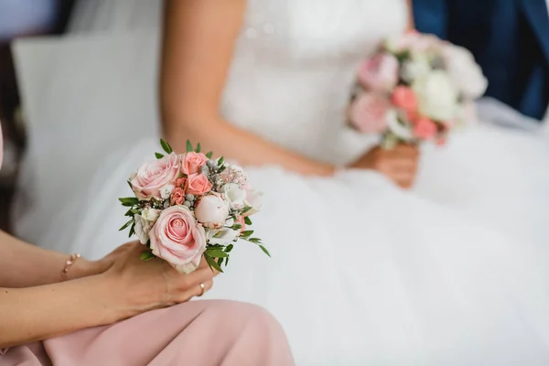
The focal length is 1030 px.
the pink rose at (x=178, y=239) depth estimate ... 1.206 m.
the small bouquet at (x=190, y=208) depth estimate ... 1.224 m.
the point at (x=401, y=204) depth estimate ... 1.754 m.
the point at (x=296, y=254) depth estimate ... 1.587 m.
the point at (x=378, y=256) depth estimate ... 1.620 m.
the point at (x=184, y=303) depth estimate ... 1.286 m.
